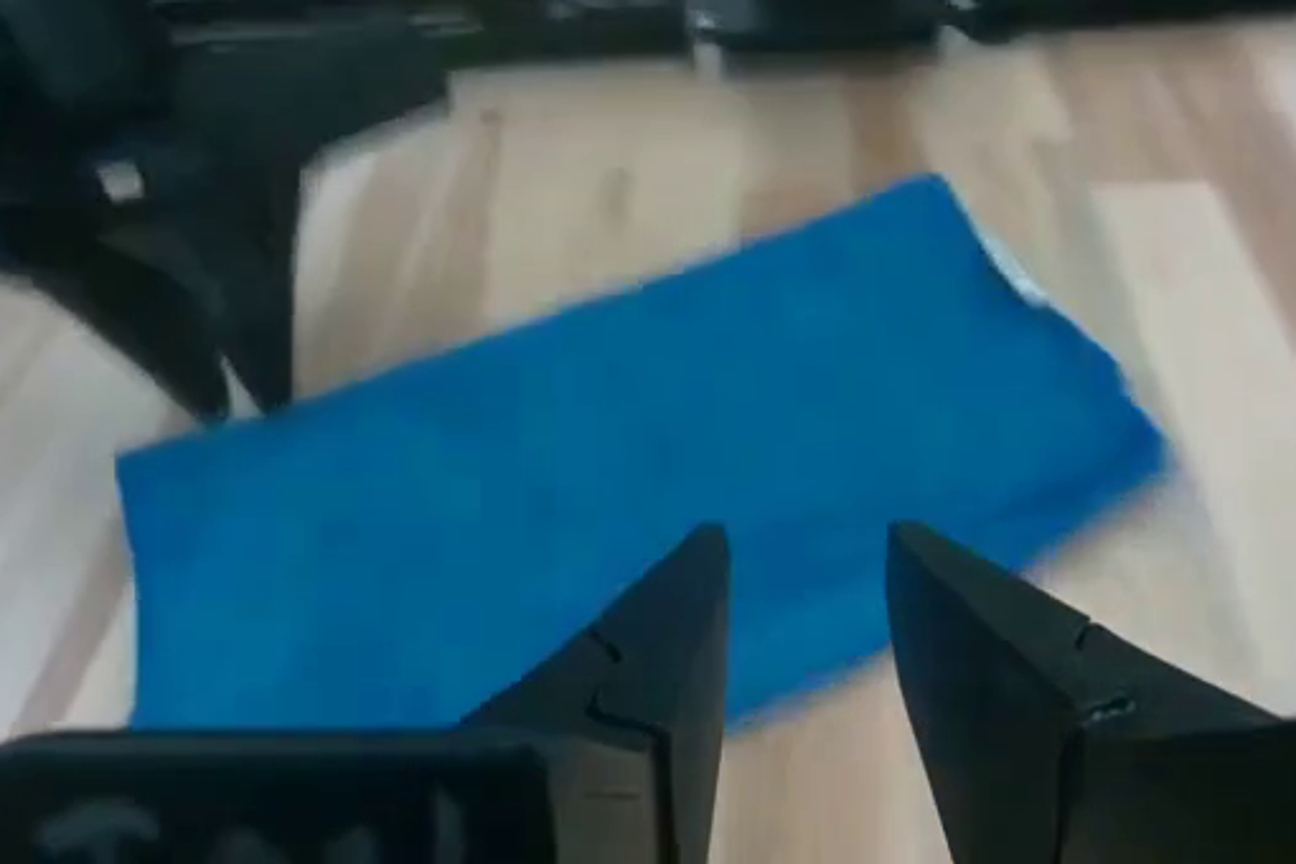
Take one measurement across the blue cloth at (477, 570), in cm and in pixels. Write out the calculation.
Real span: about 29.9 cm
Edges: (138, 690), (1101, 351)
Apparent span = sqrt((1101 - 138)^2 + (690 - 351)^2) = 1021 px
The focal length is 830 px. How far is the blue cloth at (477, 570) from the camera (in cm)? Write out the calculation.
Distance = focal length * real span / apparent span = 830 * 29.9 / 1021 = 24.3 cm
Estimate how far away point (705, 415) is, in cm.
26.1
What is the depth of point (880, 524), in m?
0.23
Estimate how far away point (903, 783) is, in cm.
19.6
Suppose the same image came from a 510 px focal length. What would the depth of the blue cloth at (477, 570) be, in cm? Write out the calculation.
Distance = focal length * real span / apparent span = 510 * 29.9 / 1021 = 14.9 cm
